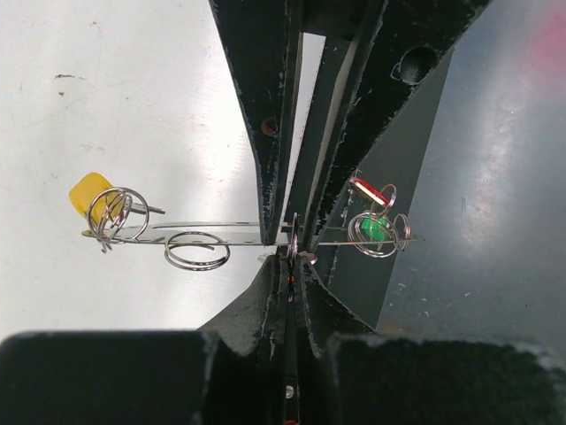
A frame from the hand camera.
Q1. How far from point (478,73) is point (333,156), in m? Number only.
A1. 0.36

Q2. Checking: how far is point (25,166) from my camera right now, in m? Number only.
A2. 0.37

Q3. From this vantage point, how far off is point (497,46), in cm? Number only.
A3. 39

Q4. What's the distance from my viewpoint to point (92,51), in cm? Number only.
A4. 36

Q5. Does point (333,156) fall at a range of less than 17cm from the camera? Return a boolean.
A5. True

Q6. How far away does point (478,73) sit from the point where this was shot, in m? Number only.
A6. 0.39

